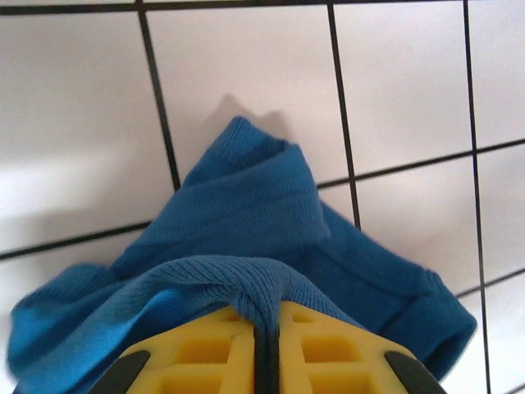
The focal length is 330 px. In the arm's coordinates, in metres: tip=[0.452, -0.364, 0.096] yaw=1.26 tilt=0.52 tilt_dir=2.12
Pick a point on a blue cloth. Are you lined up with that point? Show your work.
Blue cloth: at (247, 213)
Spot straight below the gripper: (216, 261)
Error right in the image ≈ 0.015 m
Error up in the image ≈ 0.023 m
Image right, in the arm's axes = (cos(yaw), sin(yaw)) = (cos(1.26), sin(1.26)) = (0.306, 0.952)
Image up, in the arm's axes = (-sin(yaw), cos(yaw)) = (-0.952, 0.306)
Move = error right × image right + error up × image up = 0.015 × (0.306, 0.952) + 0.023 × (-0.952, 0.306) = (-0.017, 0.021) m
Goal = tip + move = (0.452, -0.364) + (-0.017, 0.021) = (0.435, -0.343) m
Distance to move = √((-0.017)² + 0.021²) = 0.027 m
Lined up (within 0.02 m)? 0.027 ≥ 0.02, so no
